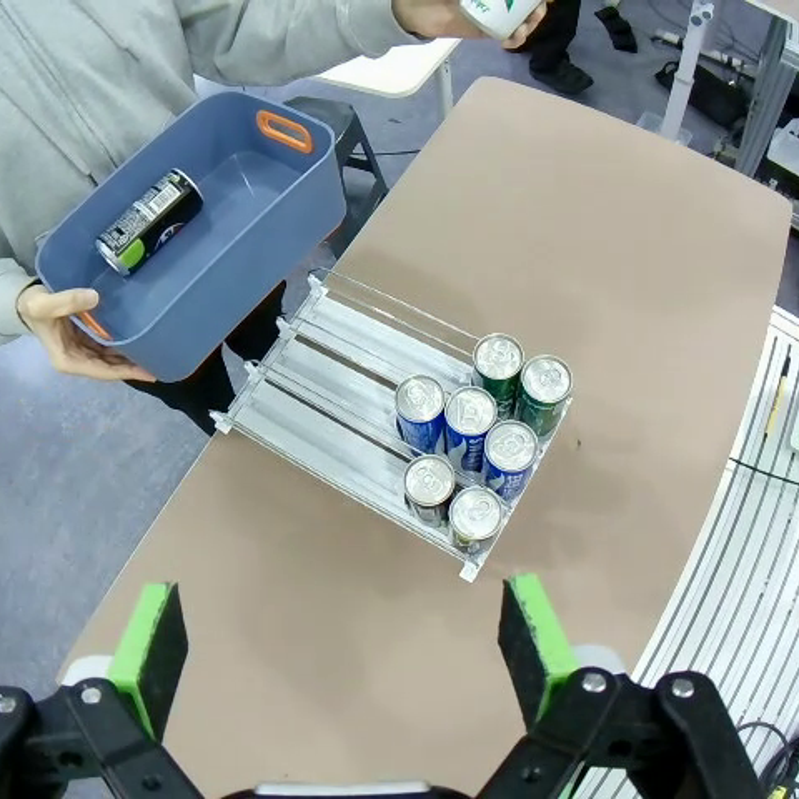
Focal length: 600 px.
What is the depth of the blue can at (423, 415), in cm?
60.0
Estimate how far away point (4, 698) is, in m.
0.088
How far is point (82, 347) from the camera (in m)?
0.534
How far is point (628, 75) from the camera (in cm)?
206.0
